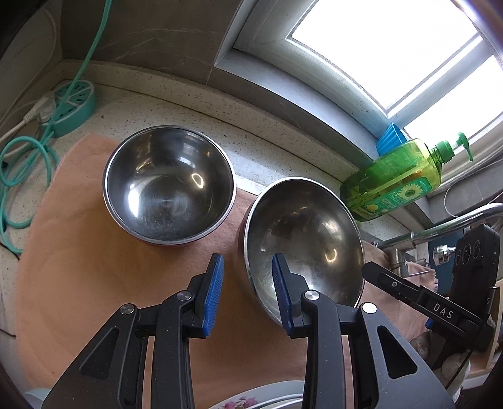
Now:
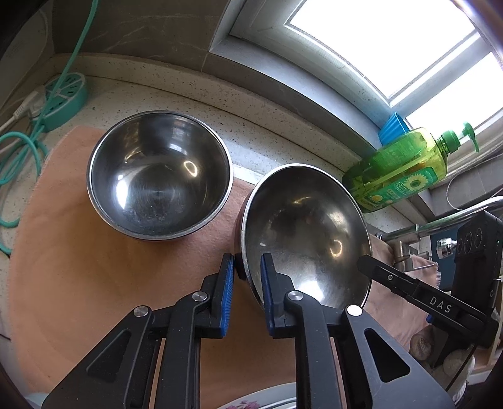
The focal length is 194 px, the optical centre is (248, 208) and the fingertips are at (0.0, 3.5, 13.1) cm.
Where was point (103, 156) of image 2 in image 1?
[117, 165]
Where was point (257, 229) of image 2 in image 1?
[258, 236]
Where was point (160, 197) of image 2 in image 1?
[169, 205]
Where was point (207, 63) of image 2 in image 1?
[212, 76]
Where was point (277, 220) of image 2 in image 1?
[276, 229]
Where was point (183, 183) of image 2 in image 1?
[190, 194]
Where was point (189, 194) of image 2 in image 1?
[195, 204]
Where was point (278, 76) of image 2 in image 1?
[279, 90]
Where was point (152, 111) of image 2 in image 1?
[162, 126]
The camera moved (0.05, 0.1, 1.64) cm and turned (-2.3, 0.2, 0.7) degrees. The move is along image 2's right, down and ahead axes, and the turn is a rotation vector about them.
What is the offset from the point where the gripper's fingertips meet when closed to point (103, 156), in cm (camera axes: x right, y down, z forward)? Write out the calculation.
In image 1: (117, 165)
Lens distortion: too large to triangulate
Depth ≈ 11.1 cm
Right of the camera ≈ -10.8 cm
Down from the camera ≈ -3.9 cm
Offset = (right, down, depth) - fingertips = (-10.8, -3.9, 11.1) - (0.0, 3.5, 13.1) = (-10.8, -7.4, -2.0) cm
Between the fingers? no
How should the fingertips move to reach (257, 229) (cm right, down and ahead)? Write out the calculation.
In image 1: (258, 236)
Lens distortion: small
Without the rotation = (258, 236) rotated by (2.3, -0.2, -0.7) degrees = (258, 228)
Parallax in x = 258 - 257 = 1 px, too small to triangulate
Depth ≈ 16.2 cm
Right of the camera = (x - centre x) × depth / focal length = (257 - 248) × 16.2 / 194 = 0.8 cm
Down from the camera = (y - centre y) × depth / focal length = (229 - 208) × 16.2 / 194 = 1.8 cm
Offset = (right, down, depth) - fingertips = (0.8, 1.8, 16.2) - (0.0, 3.5, 13.1) = (0.8, -1.7, 3.1) cm
Between the fingers? no
